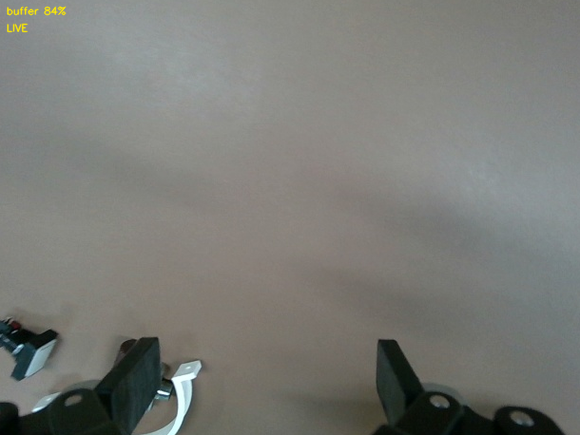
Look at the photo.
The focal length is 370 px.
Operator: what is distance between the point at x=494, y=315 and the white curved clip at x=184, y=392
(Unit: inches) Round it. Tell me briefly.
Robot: ~14 inches
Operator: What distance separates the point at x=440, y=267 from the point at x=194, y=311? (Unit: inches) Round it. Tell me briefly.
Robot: Approximately 11 inches.
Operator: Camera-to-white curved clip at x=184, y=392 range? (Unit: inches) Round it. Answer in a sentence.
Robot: I'd say 16 inches.
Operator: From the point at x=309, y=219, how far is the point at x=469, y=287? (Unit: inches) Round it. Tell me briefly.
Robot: ~7 inches
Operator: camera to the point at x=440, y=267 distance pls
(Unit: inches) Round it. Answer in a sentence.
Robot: The point at x=440, y=267 sits about 15 inches away.
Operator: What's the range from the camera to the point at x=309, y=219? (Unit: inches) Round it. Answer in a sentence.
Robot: That's 15 inches.
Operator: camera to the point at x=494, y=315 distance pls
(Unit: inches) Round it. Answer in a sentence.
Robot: The depth is 15 inches.
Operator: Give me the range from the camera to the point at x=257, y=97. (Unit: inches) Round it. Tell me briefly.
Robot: About 14 inches.
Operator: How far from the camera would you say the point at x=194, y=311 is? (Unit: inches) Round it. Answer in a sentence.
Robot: Its depth is about 16 inches.
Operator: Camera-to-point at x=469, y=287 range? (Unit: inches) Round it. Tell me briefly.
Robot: 15 inches.
